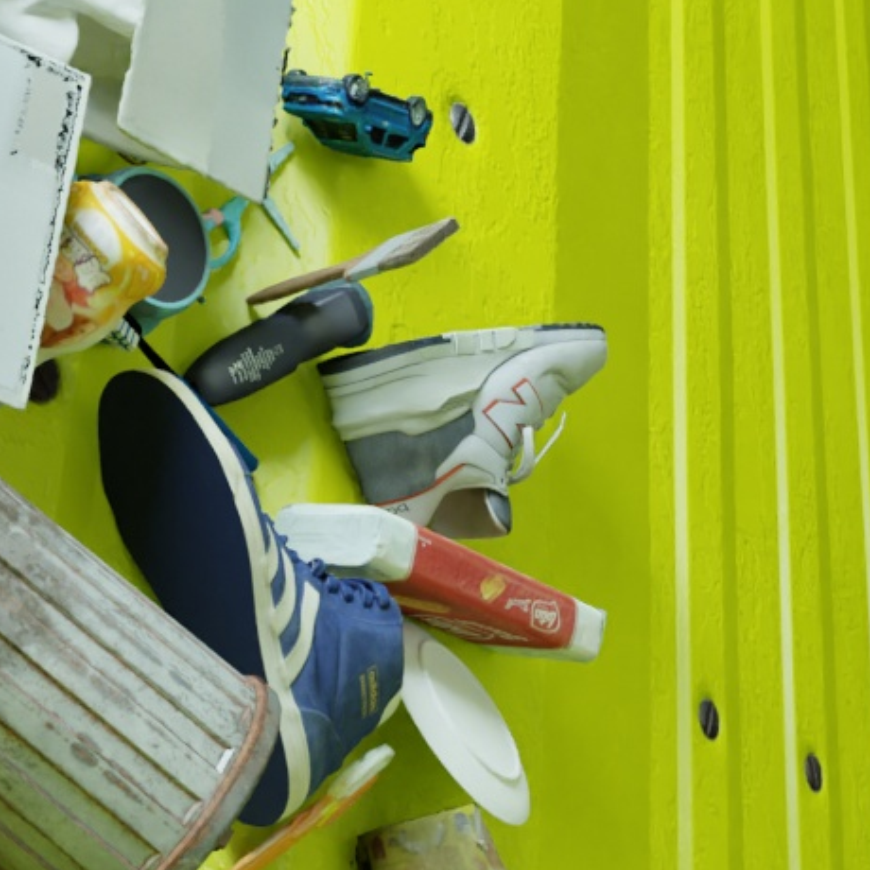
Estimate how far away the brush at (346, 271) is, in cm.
93.0
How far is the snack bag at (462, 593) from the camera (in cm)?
99.7
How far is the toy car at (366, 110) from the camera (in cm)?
105.7
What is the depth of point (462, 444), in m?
1.01
